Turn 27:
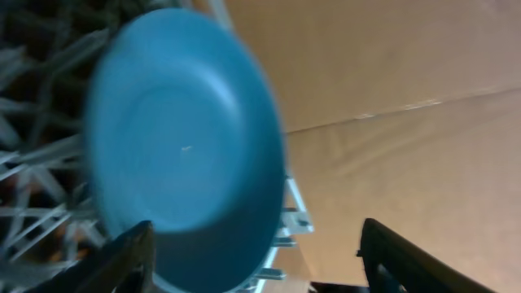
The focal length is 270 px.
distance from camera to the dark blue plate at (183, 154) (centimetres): 23
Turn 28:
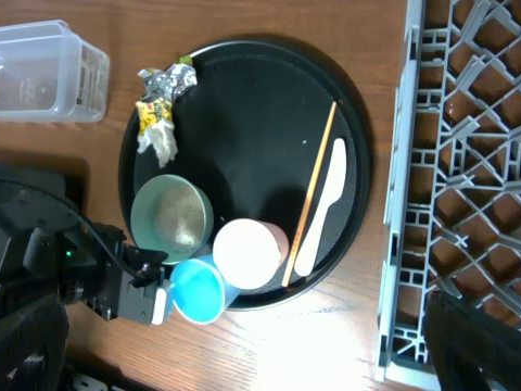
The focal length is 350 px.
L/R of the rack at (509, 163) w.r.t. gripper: right
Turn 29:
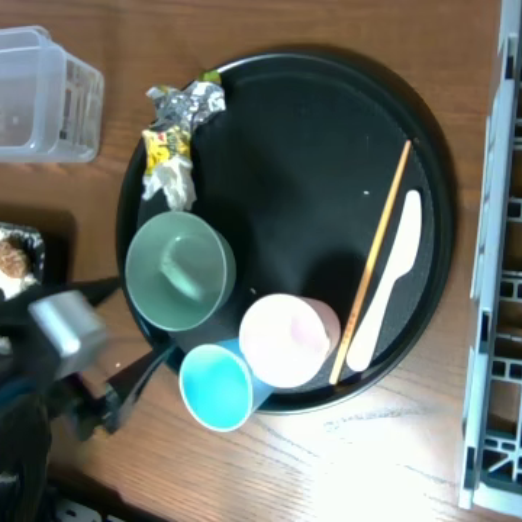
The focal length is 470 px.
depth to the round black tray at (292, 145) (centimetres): 48
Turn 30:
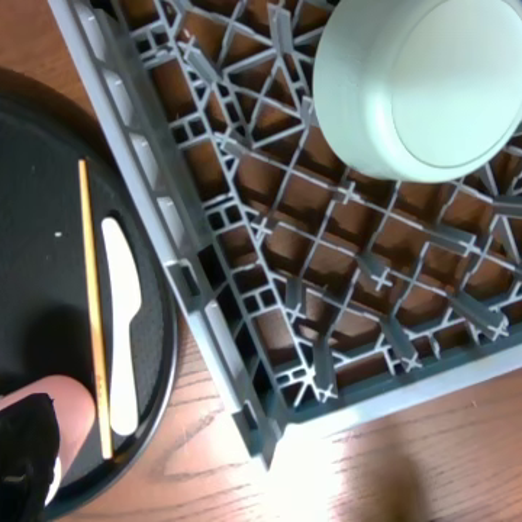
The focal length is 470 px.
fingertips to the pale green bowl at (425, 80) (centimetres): right 6; up 6; forward 16
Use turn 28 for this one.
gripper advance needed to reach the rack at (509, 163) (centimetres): 27
